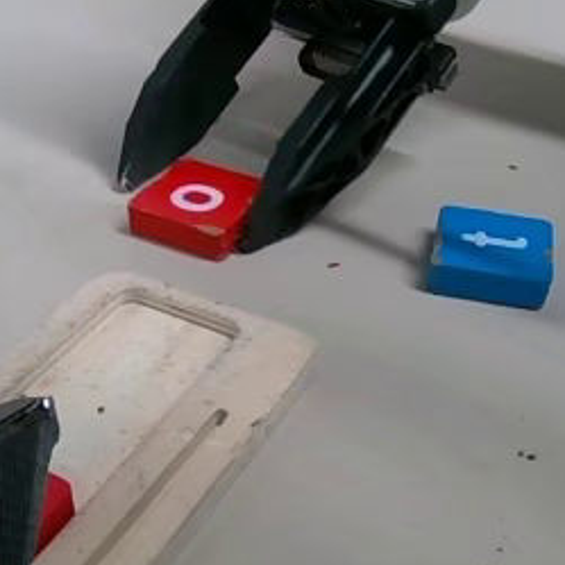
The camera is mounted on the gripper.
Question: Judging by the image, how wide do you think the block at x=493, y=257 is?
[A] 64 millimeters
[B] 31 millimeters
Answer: [B] 31 millimeters

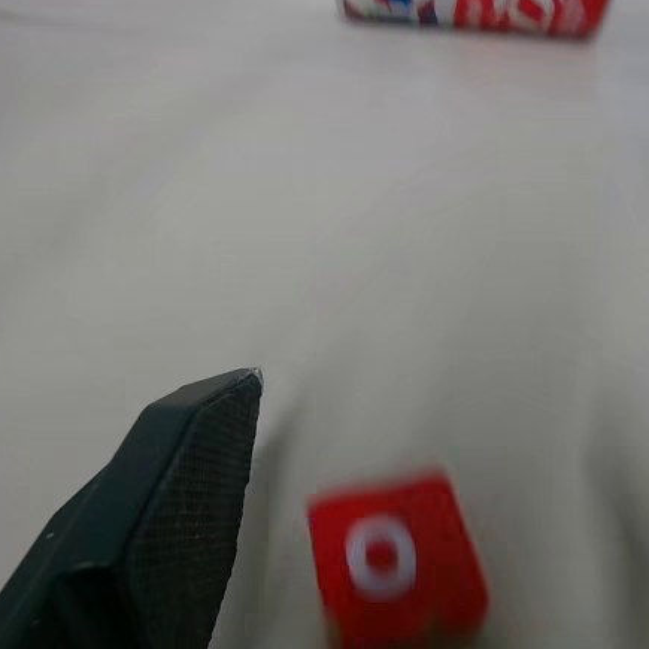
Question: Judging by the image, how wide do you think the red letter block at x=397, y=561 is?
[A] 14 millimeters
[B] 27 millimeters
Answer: [B] 27 millimeters

